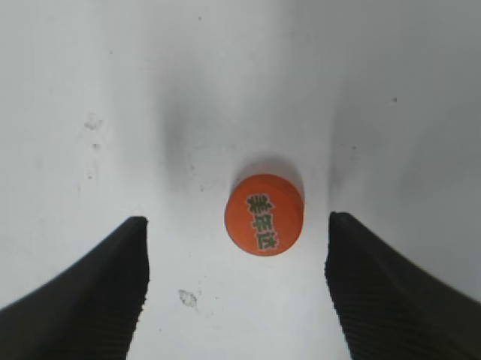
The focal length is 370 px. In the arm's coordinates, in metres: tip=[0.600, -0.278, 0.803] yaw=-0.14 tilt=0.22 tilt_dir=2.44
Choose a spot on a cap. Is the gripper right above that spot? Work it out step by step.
Cap: at (264, 214)
Going straight down, the gripper lands at: (242, 232)
Gap right in the picture ≈ 0.008 m
Gap up in the picture ≈ 0.008 m
Picture right, in the arm's axes = (cos(yaw), sin(yaw)) = (cos(-0.14), sin(-0.14)) = (0.990, -0.140)
Picture up, in the arm's axes = (-sin(yaw), cos(yaw)) = (0.140, 0.990)
Move = gap right × picture right + gap up × picture up = 0.008 × (0.990, -0.140) + 0.008 × (0.140, 0.990) = (0.009, 0.007) m
New position = tip + move = (0.600, -0.278) + (0.009, 0.007) = (0.609, -0.271) m
Distance to move = √(0.009² + 0.007²) = 0.011 m
Lined up (within 0.02 m)? 0.011 < 0.02, so yes
